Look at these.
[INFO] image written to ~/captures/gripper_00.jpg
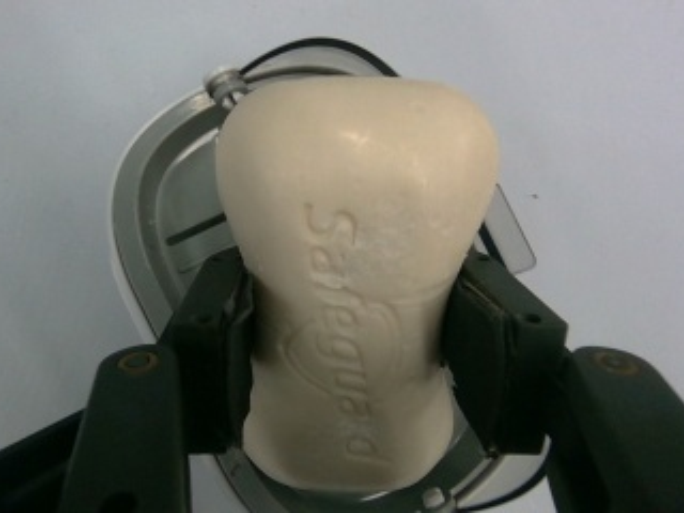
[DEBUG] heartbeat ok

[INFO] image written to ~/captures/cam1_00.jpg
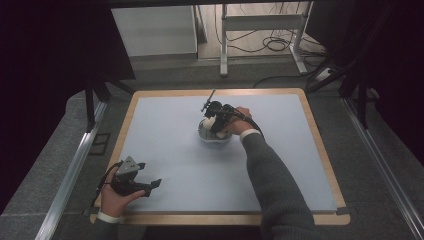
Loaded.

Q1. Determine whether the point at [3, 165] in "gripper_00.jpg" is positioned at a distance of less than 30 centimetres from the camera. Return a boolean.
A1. true

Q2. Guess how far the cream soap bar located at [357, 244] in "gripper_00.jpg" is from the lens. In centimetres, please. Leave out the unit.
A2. 7.5

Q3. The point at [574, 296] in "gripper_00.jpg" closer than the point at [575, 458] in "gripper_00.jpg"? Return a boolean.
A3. false

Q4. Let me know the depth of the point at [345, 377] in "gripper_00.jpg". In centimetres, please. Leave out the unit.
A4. 8.6

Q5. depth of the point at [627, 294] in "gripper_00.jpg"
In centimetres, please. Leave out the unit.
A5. 19.0

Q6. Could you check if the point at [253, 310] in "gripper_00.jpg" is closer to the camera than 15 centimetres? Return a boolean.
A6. true

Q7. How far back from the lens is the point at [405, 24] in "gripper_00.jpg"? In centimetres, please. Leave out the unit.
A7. 17.8

